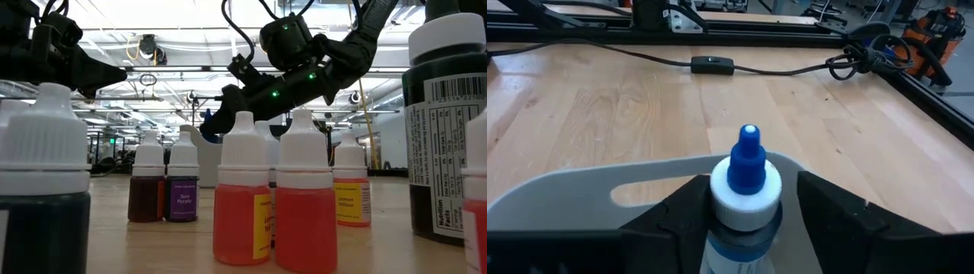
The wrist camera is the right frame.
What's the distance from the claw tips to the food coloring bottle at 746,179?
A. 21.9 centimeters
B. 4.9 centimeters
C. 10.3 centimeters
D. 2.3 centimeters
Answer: D. 2.3 centimeters
